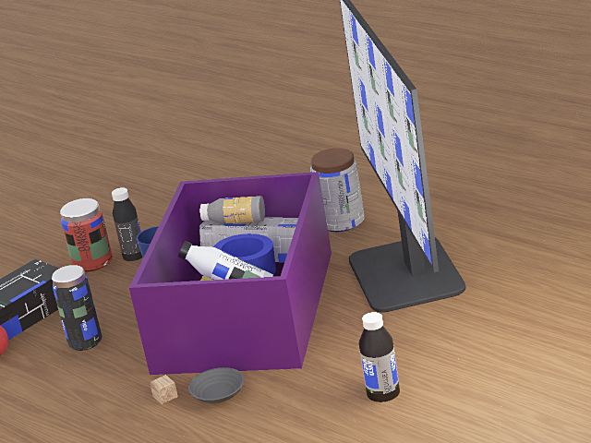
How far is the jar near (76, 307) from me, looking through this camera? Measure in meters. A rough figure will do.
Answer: 2.4 meters.
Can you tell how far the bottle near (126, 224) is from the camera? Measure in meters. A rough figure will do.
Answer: 2.7 meters.
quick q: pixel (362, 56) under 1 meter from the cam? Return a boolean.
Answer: False
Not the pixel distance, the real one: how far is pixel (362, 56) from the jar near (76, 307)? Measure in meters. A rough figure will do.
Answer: 0.7 meters.
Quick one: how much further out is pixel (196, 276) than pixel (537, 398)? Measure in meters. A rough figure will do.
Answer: 0.5 meters.
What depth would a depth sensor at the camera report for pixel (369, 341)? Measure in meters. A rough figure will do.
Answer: 2.2 meters.
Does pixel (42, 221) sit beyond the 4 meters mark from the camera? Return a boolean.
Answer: False
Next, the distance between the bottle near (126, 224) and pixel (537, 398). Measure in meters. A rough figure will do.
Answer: 0.9 meters.
